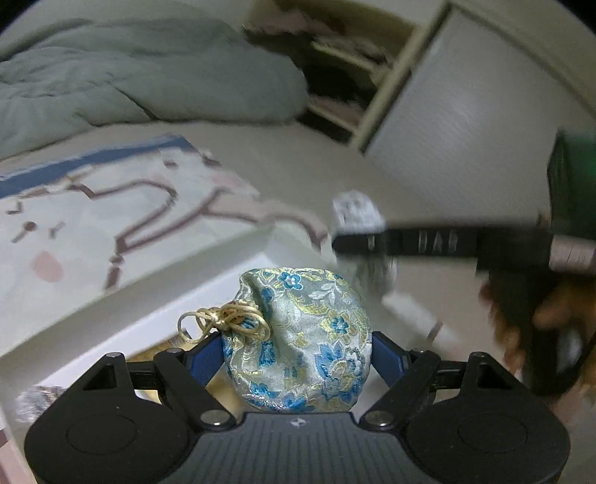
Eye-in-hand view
The additional distance from the camera to the spot at [113, 298], beyond the spot at [427, 362], is 7.8cm.
The estimated depth of the spot at [110, 79] from the camera is 38.2cm.
The real-world distance between the spot at [110, 79] and the spot at [325, 68] is approximately 105.4cm.
From where the picture was taken, the spot at [270, 241] is about 32.7cm away.
Relative to the camera, the spot at [282, 180] sits at a depth of 55.2cm.
The distance between the lens and the spot at [309, 58] is 106.6cm.
From the spot at [282, 180] to the spot at [427, 362] it is 52.0cm.
The picture puts the spot at [325, 68] at a depth of 108.4cm.
